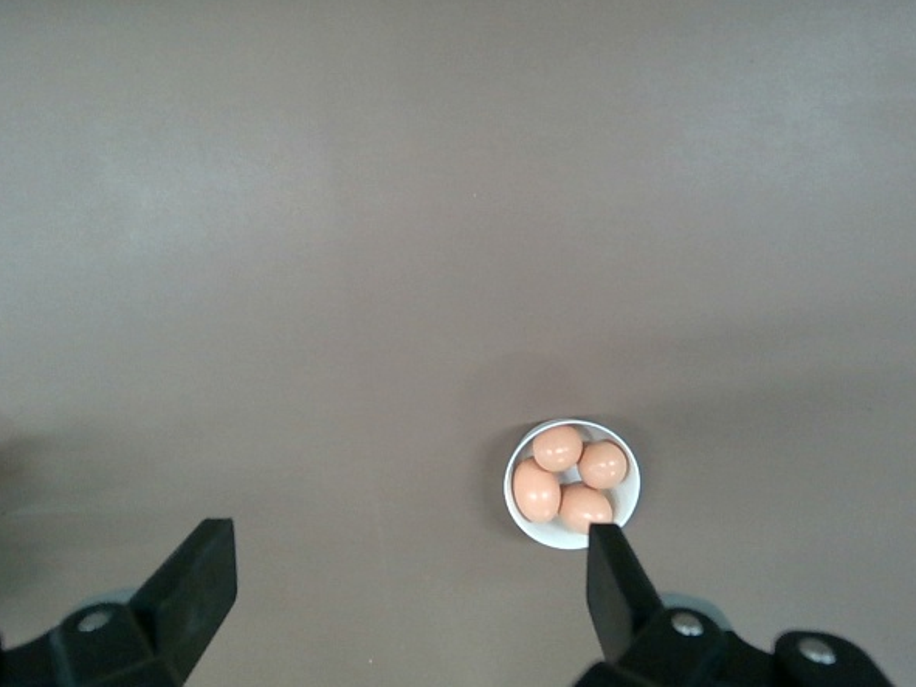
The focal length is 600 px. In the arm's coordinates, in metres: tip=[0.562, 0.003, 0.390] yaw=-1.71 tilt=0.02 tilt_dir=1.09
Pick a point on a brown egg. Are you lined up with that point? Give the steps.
Brown egg: at (557, 447)
Spot straight below the gripper: (449, 336)
Gap right in the image ≈ 0.091 m
Gap up in the image ≈ -0.090 m
Image right, in the arm's axes = (cos(yaw), sin(yaw)) = (cos(-1.71), sin(-1.71)) = (-0.139, -0.990)
Image up, in the arm's axes = (-sin(yaw), cos(yaw)) = (0.990, -0.139)
Move = gap right * image right + gap up * image up = 0.091 * (-0.139, -0.990) + (-0.090) * (0.990, -0.139) = (-0.102, -0.078) m
New position = tip + move = (0.562, 0.003) + (-0.102, -0.078) = (0.460, -0.075) m
Length of the move = sqrt((-0.102)^2 + (-0.078)^2) = 0.128 m
Lined up (within 0.02 m)? 0.128 >= 0.02, so no
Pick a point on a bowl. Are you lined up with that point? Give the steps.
Bowl: at (554, 532)
Spot straight below the gripper: (449, 336)
Gap right in the image ≈ 0.091 m
Gap up in the image ≈ -0.172 m
Image right, in the arm's axes = (cos(yaw), sin(yaw)) = (cos(-1.71), sin(-1.71)) = (-0.139, -0.990)
Image up, in the arm's axes = (-sin(yaw), cos(yaw)) = (0.990, -0.139)
Move = gap right * image right + gap up * image up = 0.091 * (-0.139, -0.990) + (-0.172) * (0.990, -0.139) = (-0.183, -0.066) m
New position = tip + move = (0.562, 0.003) + (-0.183, -0.066) = (0.379, -0.063) m
Length of the move = sqrt((-0.183)^2 + (-0.066)^2) = 0.195 m
Lined up (within 0.02 m)? 0.195 >= 0.02, so no
